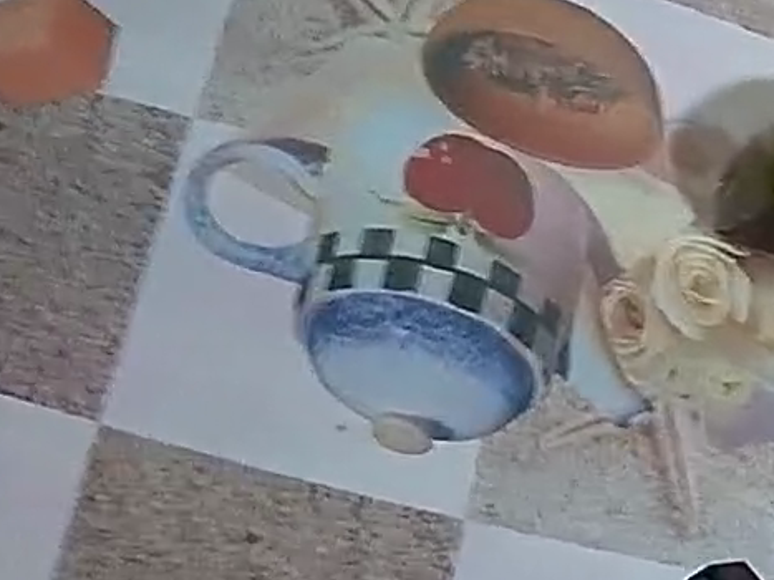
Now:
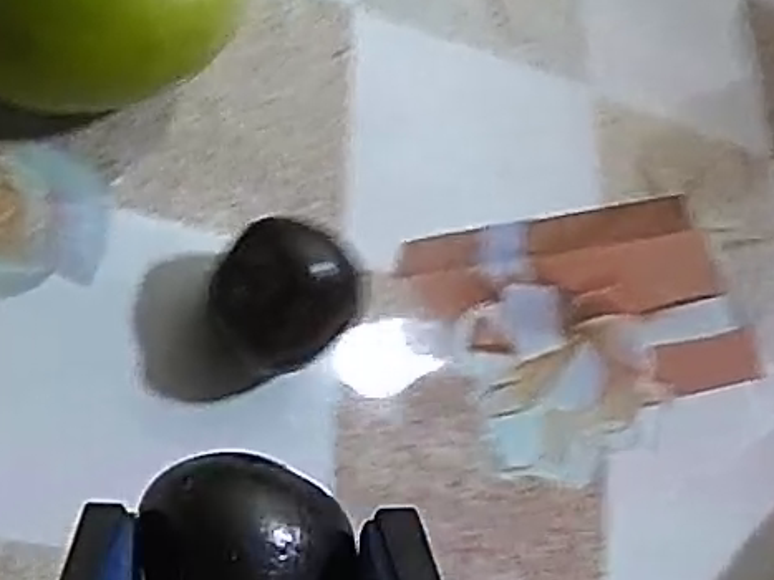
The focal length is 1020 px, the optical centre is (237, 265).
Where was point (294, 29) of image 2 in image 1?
out of view
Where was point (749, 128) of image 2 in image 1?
out of view
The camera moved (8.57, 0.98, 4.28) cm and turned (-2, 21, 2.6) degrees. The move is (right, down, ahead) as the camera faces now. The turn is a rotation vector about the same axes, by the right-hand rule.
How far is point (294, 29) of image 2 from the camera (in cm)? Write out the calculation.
Match in image 1: out of view, so can't triangulate
Estimated depth ~ 21.4 cm
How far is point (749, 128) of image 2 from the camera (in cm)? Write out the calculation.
Match in image 1: out of view, so can't triangulate
Estimated depth ~ 26.4 cm
